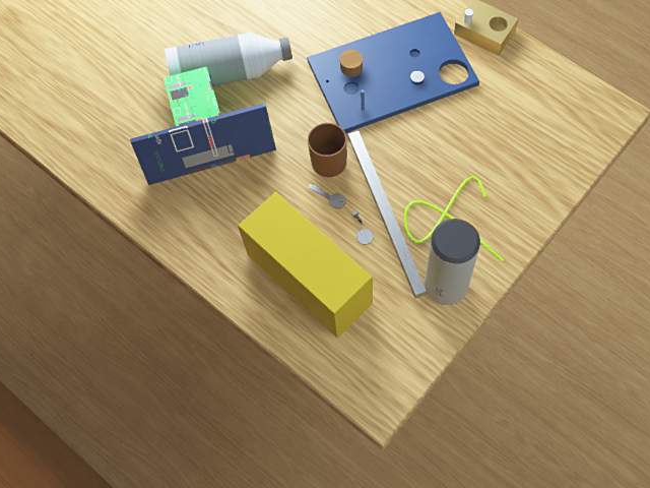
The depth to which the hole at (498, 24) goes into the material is 0.5 inches.
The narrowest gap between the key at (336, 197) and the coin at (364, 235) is 1.6 inches.
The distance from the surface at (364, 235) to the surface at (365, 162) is 3.9 inches.
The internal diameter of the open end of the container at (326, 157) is 1.8 inches.
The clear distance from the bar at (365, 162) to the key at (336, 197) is 1.3 inches.
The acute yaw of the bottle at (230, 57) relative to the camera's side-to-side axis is 12 deg.
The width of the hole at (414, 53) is 0.6 inches.
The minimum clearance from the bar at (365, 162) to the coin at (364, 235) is 0.7 inches.
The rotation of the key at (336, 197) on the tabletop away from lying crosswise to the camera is 33 deg.
